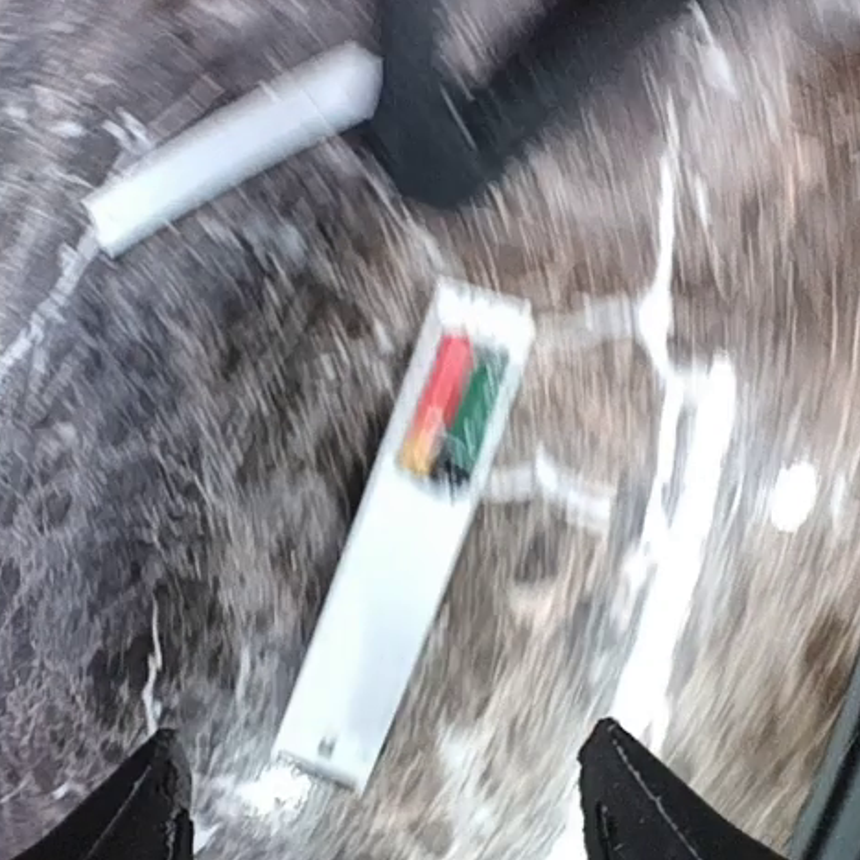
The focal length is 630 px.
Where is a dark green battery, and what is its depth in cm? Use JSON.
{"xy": [468, 431], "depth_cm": 17.9}
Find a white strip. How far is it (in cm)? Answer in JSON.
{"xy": [325, 96], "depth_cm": 23.6}
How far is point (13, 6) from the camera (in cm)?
29.0
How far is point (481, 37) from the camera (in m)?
0.24
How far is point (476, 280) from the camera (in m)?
0.21
